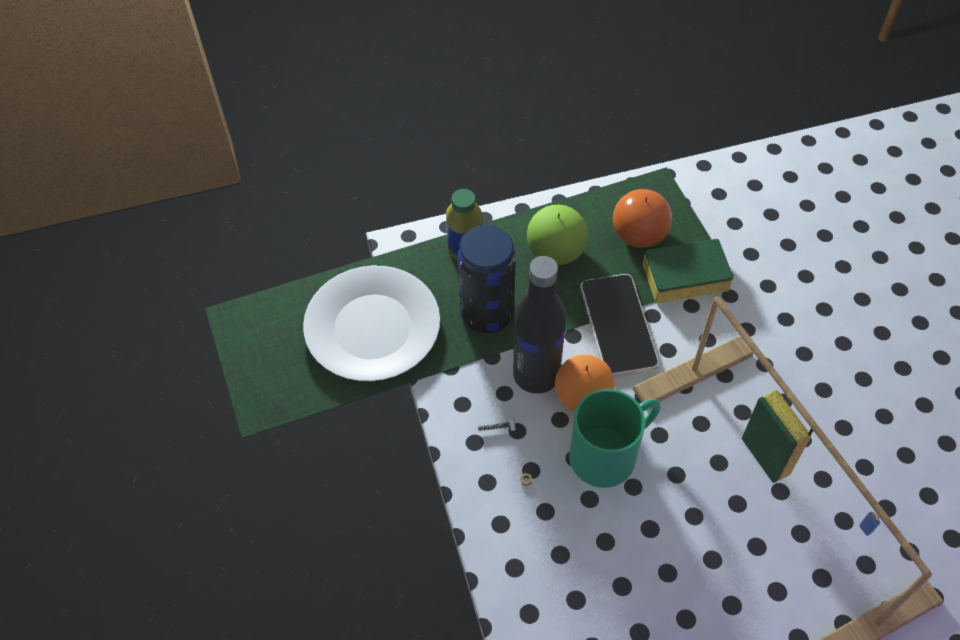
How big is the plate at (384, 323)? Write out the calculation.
Actual size ≈ 17.6 cm
Edges: (303, 323), (439, 323)
Size in pixels = 439 - 303 = 136 px
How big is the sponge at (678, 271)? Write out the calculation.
Actual size ≈ 10.8 cm
Edges: (647, 277), (727, 263)
Size in pixels = sqrt((727 - 647)^2 + (277 - 263)^2) = 81 px
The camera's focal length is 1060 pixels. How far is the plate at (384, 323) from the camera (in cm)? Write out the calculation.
Depth = focal length * actual size / size in pixels = 1060 * 17.6 / 136 = 137.2 cm
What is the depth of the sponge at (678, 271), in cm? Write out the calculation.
Depth = focal length * actual size / size in pixels = 1060 * 10.8 / 81 = 141.3 cm
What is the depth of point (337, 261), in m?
2.447
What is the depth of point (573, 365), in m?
1.272
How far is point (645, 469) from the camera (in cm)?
126.7
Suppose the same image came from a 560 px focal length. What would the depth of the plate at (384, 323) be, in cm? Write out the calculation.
Depth = focal length * actual size / size in pixels = 560 * 17.6 / 136 = 72.5 cm
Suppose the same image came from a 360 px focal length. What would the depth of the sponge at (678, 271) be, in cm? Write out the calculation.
Depth = focal length * actual size / size in pixels = 360 * 10.8 / 81 = 48.0 cm
